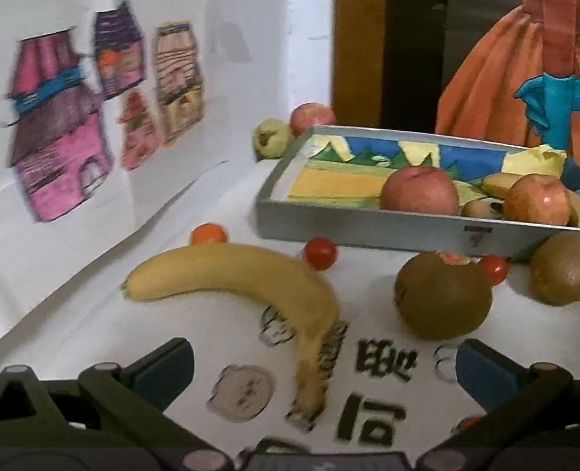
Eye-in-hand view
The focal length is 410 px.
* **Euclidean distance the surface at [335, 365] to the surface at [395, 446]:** 6cm.
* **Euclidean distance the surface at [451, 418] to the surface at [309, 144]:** 41cm.
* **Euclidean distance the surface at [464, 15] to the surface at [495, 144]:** 36cm.
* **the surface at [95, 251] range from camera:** 26cm.
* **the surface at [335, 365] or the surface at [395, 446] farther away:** The surface at [335, 365].
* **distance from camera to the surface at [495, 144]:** 50cm.
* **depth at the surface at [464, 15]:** 67cm.
